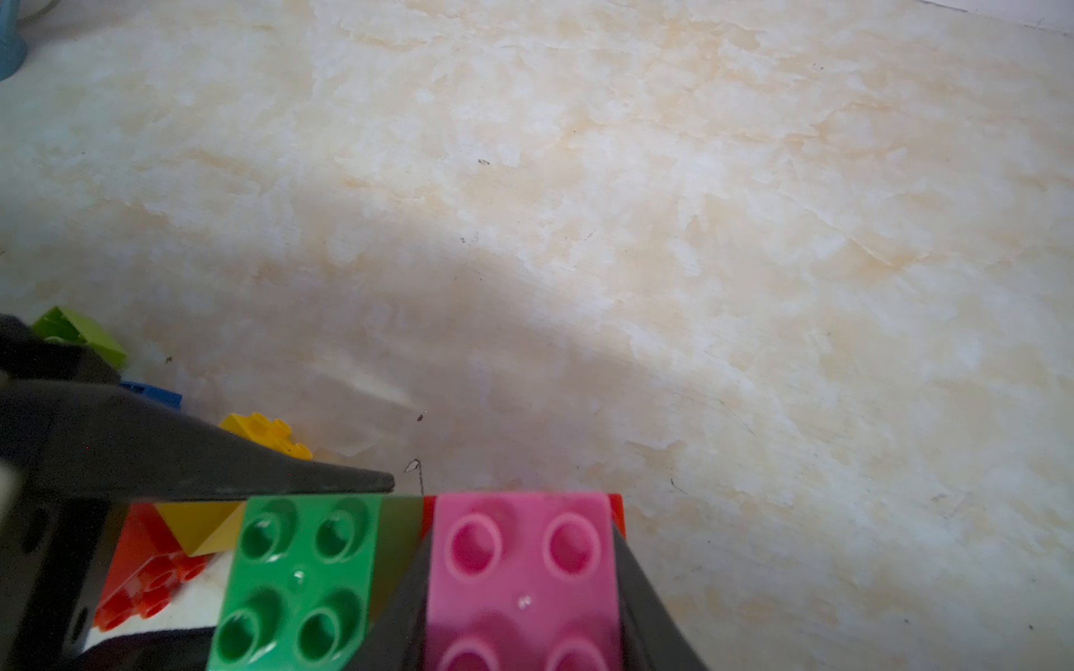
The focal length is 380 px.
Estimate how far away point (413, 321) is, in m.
0.208
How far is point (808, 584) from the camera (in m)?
0.161
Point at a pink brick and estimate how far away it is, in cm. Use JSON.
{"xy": [523, 599], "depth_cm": 6.2}
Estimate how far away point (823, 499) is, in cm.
17.4
